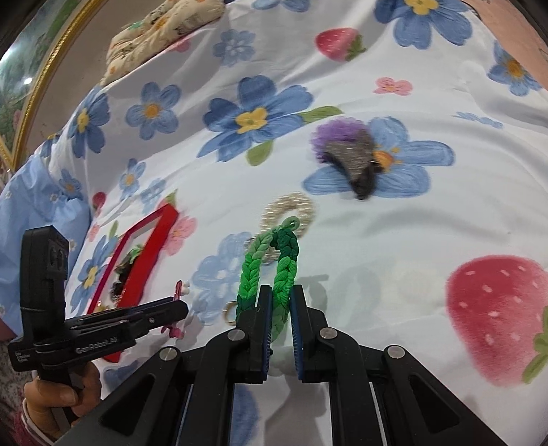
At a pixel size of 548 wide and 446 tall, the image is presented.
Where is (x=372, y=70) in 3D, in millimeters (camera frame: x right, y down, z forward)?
(211, -335, 367)

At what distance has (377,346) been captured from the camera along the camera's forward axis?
112mm

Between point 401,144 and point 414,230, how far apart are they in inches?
5.40

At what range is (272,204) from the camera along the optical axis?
25.4 cm

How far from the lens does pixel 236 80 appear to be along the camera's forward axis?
46.6 centimetres

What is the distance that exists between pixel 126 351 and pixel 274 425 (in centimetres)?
22.8

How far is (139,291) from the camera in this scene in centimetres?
27.8

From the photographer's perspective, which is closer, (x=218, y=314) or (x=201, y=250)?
(x=218, y=314)

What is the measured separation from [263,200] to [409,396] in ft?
0.841

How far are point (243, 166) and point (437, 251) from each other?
1.014 feet

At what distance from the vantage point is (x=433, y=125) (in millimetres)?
225

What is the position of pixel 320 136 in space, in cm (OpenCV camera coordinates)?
(6.2, -11.6, 27.9)

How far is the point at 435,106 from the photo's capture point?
261 millimetres

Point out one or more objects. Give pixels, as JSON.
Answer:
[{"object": "braided green band", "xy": [279, 264]}]

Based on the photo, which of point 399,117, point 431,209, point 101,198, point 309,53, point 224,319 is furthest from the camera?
point 101,198

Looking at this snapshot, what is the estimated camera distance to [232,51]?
16.89 inches

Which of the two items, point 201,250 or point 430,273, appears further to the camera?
point 201,250

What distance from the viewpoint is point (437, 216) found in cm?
15.0
